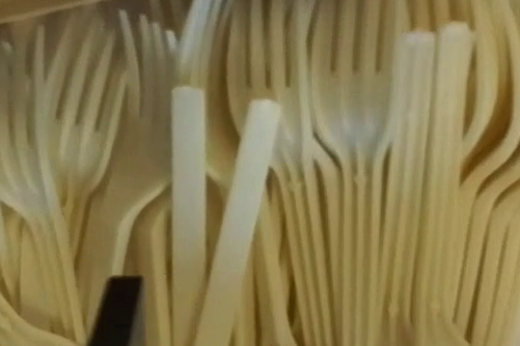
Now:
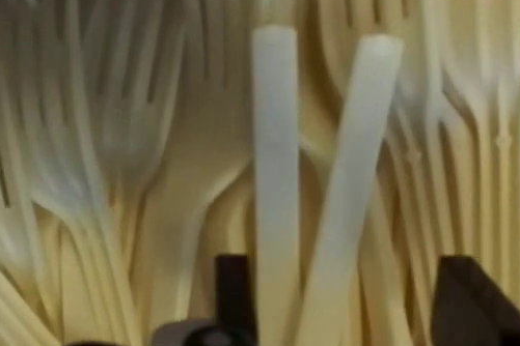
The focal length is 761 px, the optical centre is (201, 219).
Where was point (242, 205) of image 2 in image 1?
[164, 213]
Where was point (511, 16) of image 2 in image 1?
[363, 90]
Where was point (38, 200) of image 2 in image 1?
[5, 200]
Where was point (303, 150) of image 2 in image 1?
[210, 178]
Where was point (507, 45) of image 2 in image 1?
[360, 111]
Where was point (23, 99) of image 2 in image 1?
out of view
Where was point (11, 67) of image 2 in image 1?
out of view
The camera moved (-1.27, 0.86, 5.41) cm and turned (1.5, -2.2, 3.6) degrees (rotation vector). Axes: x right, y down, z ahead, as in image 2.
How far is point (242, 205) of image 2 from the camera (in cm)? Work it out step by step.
Same point in image 1: (164, 213)
Lens distortion: small
Without the rotation = (164, 213) rotated by (-1.5, 2.2, -3.6) degrees = (194, 234)
Disparity in x = 194 - 242 = -48 px
Pixels from centre = 194 - 201 = -7 px
Depth = (focal length * move right - pixels from centre * move ahead) / disparity = (761 * (-1.27) - (-7) * 5.41) / (-48) = (-966.47 - (-37.87)) / (-48) = -928.6 / (-48) = 19.3 cm
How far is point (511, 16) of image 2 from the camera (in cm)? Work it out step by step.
Same point in image 1: (363, 90)
Lens distortion: small
Without the rotation = (363, 90) rotated by (-1.5, 2.2, -3.6) degrees = (385, 98)
Disparity in x = 385 - 511 = -126 px
Pixels from centre = 385 - 201 = 184 px
Depth = (focal length * move right - pixels from centre * move ahead) / disparity = (761 * (-1.27) - 184 * 5.41) / (-126) = (-966.47 - 995.44) / (-126) = -1961.91 / (-126) = 15.6 cm
